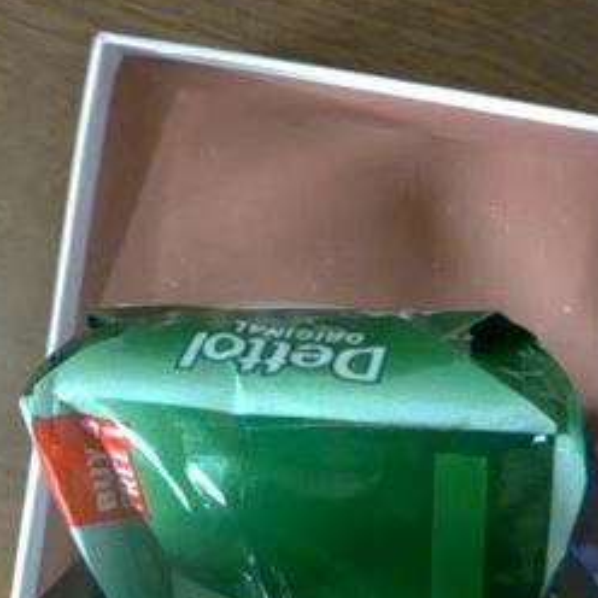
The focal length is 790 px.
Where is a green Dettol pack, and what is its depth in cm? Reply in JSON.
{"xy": [312, 464], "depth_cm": 7.1}
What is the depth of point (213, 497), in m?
0.074
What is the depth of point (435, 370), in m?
0.071
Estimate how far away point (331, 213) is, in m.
0.246
